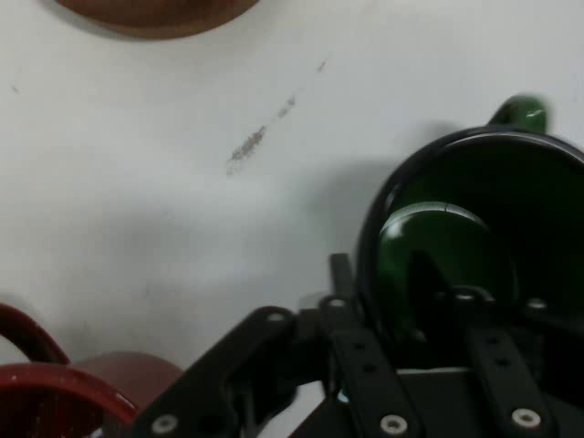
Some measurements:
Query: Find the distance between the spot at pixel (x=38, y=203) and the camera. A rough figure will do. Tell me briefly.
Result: Its depth is about 0.26 m.
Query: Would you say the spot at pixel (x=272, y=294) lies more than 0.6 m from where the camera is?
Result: no
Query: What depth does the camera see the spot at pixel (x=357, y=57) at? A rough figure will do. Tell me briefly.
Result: It's about 0.27 m away.
